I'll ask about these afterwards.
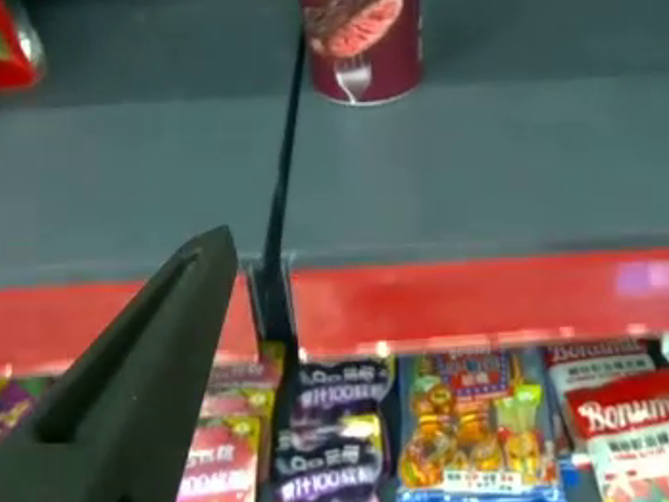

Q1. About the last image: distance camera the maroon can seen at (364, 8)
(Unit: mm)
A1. That's 328 millimeters.

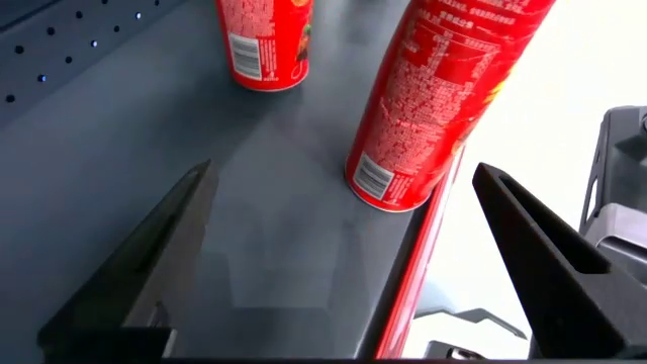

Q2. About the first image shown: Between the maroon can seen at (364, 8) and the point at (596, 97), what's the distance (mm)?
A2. Close to 139 millimeters.

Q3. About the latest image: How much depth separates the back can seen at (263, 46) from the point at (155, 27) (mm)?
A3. The point at (155, 27) sits 87 millimeters further back.

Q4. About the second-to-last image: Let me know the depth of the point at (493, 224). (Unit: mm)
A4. That's 275 millimeters.

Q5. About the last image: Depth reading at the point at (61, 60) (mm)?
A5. Roughly 252 millimeters.

